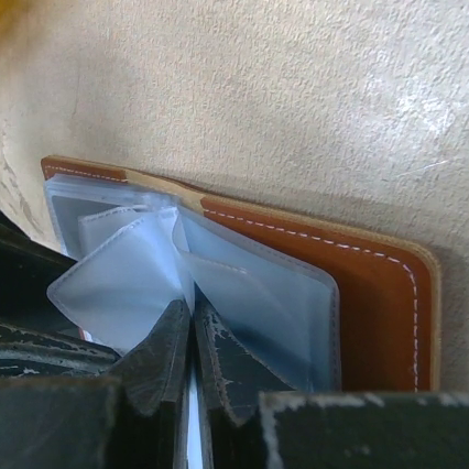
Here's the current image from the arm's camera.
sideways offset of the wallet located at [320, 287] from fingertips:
Right: 27 mm
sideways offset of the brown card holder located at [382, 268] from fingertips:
Right: 37 mm
